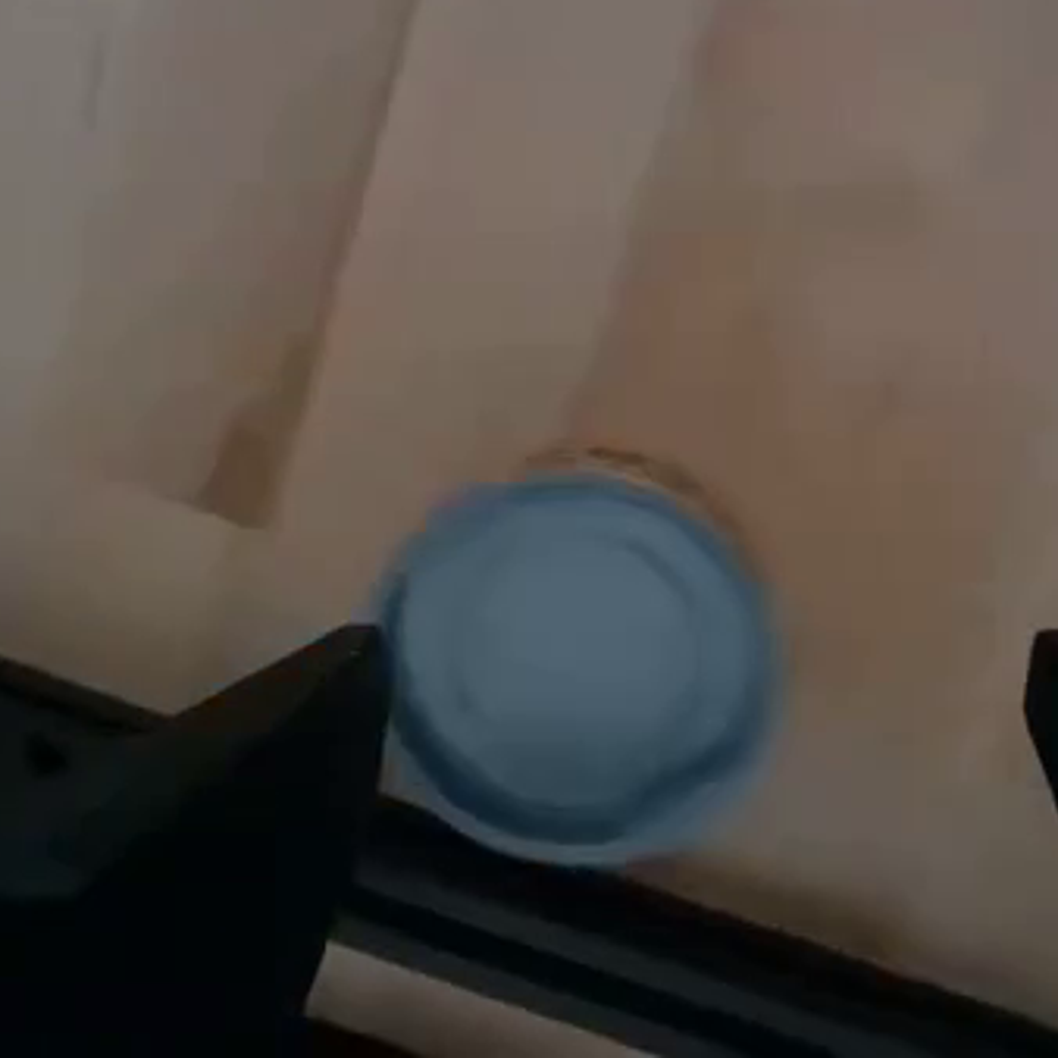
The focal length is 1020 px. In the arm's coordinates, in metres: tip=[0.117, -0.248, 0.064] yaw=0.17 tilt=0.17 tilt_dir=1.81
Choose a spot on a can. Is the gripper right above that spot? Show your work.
Can: pixel (571, 668)
Spot straight below the gripper: (704, 577)
Error right in the picture ≈ -0.021 m
Error up in the picture ≈ -0.017 m
Picture right, in the arm's axes = (cos(yaw), sin(yaw)) = (cos(0.17), sin(0.17)) = (0.986, 0.169)
Picture up, in the arm's axes = (-sin(yaw), cos(yaw)) = (-0.169, 0.986)
Move = error right × picture right + error up × picture up = -0.021 × (0.986, 0.169) + (-0.017) × (-0.169, 0.986) = (-0.018, -0.020) m
Target = tip + move = (0.117, -0.248) + (-0.018, -0.020) = (0.099, -0.268) m
Distance to move = √((-0.018)² + (-0.020)²) = 0.027 m
Lined up (within 0.02 m)? 0.027 ≥ 0.02, so no
